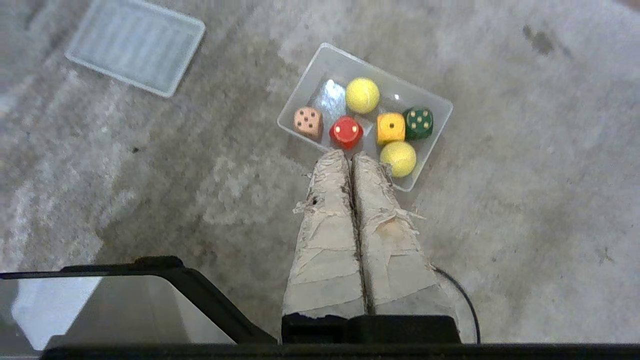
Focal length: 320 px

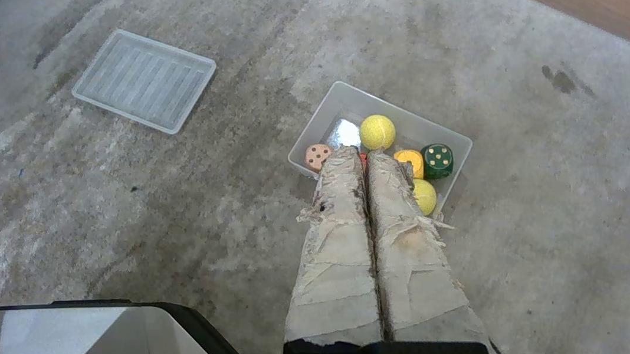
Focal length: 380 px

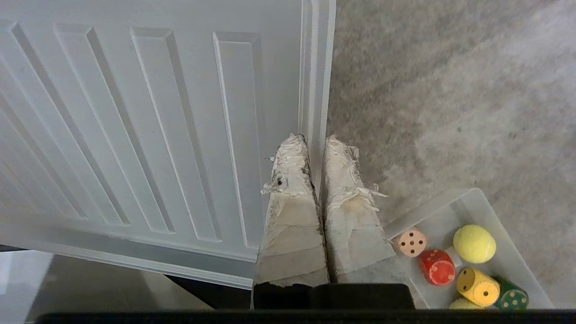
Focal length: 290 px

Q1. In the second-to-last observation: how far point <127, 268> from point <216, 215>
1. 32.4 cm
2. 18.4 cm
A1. 2

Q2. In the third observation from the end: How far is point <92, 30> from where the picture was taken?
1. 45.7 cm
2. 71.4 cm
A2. 2

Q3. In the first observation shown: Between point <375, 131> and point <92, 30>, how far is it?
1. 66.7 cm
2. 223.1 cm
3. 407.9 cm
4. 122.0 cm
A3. 1

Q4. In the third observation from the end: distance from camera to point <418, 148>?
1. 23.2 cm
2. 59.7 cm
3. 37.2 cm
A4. 2

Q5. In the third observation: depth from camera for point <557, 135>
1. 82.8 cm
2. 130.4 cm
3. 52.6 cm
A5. 3

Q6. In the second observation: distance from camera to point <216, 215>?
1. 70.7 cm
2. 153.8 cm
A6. 1

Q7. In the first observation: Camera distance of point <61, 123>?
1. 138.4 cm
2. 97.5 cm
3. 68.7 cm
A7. 3

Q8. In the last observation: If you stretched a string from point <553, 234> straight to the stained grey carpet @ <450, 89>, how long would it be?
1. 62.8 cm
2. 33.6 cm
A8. 2

